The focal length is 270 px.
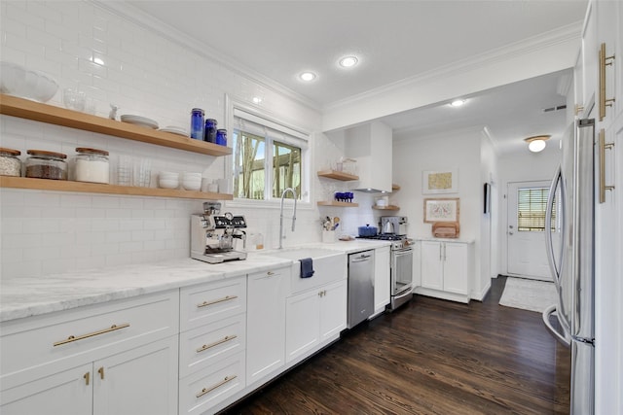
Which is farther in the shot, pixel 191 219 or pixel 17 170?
pixel 191 219

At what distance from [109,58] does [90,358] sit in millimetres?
1804

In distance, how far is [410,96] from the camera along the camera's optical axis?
280 centimetres

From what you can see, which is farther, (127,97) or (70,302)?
(127,97)

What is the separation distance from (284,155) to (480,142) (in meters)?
3.15

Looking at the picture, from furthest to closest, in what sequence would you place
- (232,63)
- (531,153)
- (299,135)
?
(531,153) → (299,135) → (232,63)

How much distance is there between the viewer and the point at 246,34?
2123 millimetres

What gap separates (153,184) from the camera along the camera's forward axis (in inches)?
78.1

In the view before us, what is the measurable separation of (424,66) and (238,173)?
2.07 metres

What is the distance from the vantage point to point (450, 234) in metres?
4.30

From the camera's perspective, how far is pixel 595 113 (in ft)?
4.37

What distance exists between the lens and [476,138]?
420cm

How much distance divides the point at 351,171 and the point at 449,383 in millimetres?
2618

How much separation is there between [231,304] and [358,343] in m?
1.60

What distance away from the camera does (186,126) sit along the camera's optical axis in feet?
7.23

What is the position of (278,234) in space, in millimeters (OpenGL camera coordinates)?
(-357, -298, -2926)

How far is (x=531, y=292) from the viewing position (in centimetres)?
467

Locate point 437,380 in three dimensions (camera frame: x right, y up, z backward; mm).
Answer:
(994, -1366, -2107)

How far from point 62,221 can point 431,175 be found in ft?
15.5

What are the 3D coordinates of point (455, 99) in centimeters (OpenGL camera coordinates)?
(137, 103, -255)

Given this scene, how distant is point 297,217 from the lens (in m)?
3.17

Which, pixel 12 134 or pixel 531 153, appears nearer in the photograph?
pixel 12 134

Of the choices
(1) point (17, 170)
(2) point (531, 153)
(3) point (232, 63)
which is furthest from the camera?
(2) point (531, 153)
